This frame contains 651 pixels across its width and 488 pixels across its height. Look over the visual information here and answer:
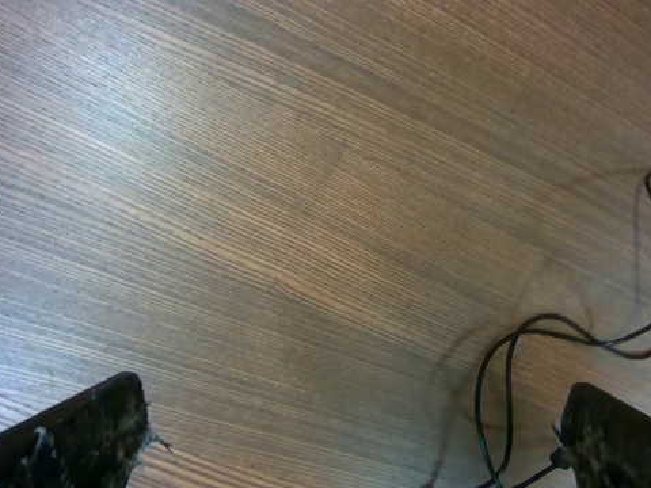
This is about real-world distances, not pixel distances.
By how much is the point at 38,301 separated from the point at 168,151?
11.4 centimetres

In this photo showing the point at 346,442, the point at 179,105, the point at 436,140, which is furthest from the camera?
the point at 346,442

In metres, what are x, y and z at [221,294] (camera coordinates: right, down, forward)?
(-0.063, 0.031, 0.277)

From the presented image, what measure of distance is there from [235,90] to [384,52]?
0.093 meters

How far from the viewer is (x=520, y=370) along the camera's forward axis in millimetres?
314

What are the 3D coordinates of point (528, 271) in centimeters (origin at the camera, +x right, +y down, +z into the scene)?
(14.5, 2.0, 30.3)

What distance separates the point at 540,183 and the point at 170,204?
242mm

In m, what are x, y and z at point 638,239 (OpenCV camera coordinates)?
(0.235, -0.004, 0.311)

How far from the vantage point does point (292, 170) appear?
27.2 cm

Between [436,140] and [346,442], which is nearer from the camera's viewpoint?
[436,140]

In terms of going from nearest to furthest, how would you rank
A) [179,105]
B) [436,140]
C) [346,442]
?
[179,105], [436,140], [346,442]

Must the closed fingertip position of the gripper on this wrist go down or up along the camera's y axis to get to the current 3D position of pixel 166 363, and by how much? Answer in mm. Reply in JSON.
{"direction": "down", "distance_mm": 40}

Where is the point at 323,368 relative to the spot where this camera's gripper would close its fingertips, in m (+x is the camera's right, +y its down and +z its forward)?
(-0.008, 0.048, 0.198)

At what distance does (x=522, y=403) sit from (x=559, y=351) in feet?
0.156

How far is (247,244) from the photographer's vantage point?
10.82 inches

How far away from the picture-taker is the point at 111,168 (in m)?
0.259

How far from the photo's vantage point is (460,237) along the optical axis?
292mm

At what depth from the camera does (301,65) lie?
0.264m

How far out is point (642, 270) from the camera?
316mm

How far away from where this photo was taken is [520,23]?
0.908 ft

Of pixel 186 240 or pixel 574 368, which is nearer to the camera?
pixel 186 240

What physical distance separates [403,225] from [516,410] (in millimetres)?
167

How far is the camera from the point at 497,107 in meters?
0.283

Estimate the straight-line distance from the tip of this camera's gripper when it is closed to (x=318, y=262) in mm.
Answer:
189

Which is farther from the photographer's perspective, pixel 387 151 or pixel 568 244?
pixel 568 244

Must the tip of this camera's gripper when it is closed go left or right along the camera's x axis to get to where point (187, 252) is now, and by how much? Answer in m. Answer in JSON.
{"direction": "left", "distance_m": 0.089}

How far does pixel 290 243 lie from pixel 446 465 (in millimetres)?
202
